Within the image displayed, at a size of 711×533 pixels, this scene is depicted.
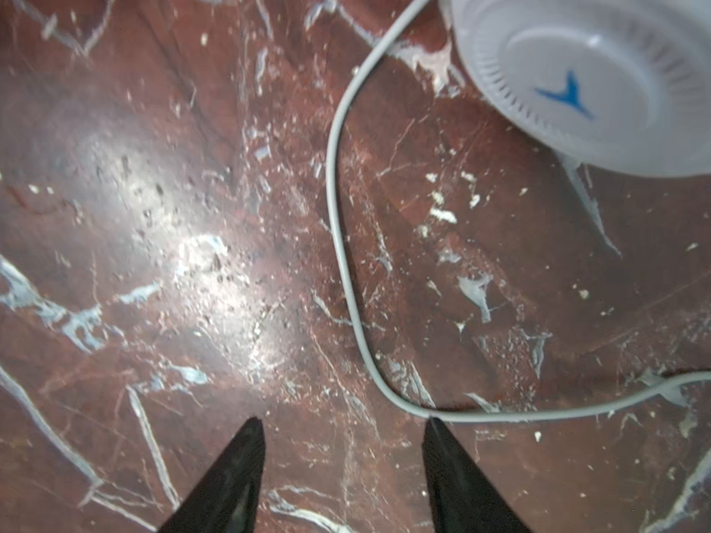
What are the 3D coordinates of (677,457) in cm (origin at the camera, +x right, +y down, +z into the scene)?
(17.6, 9.8, 17.5)

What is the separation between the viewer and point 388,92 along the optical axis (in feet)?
0.399

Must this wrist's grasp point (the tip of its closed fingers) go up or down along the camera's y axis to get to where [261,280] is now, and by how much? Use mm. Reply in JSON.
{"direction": "up", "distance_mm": 43}

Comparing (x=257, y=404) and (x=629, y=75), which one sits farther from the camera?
(x=257, y=404)

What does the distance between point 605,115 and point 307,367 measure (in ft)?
0.458

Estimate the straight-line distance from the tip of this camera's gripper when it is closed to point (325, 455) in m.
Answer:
0.081

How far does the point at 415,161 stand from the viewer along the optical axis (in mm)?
129

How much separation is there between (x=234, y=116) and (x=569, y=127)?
0.387 ft

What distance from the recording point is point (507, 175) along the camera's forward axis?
13.3cm

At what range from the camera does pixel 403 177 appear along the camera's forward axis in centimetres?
13.0

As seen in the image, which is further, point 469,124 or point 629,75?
point 469,124

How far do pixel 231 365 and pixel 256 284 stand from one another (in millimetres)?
42

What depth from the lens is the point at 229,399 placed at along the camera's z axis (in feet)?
0.491

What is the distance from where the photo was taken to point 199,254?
132 millimetres

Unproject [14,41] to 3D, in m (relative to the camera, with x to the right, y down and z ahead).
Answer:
(-0.132, -0.082, 0.108)

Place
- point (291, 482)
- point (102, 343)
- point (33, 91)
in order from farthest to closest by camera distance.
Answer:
point (291, 482) → point (102, 343) → point (33, 91)

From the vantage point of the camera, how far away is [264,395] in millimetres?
150

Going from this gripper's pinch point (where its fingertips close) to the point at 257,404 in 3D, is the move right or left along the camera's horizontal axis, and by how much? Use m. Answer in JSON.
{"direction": "left", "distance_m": 0.045}

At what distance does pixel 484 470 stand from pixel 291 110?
0.196 meters

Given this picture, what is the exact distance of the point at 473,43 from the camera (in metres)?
0.086

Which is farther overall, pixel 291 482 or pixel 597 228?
pixel 291 482

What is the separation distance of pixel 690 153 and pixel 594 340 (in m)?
0.105

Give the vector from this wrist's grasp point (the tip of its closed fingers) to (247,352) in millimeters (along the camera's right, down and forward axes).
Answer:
(-47, -10, 49)

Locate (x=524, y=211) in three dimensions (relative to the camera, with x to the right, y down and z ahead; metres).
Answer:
(0.075, -0.023, 0.137)

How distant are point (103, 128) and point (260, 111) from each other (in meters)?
0.065

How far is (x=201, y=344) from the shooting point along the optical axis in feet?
0.466

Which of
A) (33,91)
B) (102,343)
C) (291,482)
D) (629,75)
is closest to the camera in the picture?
(629,75)
